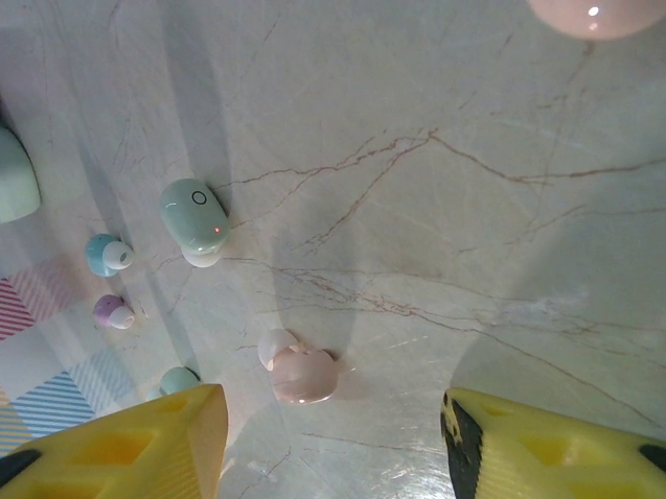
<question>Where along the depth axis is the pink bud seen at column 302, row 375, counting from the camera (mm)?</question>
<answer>108 mm</answer>
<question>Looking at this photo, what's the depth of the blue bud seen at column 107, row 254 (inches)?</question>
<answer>7.0 in</answer>
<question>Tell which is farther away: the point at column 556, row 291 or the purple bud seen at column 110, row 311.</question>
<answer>the purple bud seen at column 110, row 311</answer>
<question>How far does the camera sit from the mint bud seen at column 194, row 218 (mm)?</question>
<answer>109 mm</answer>
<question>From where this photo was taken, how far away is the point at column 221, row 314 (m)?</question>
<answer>0.150 m</answer>
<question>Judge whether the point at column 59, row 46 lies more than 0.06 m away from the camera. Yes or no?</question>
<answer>yes</answer>
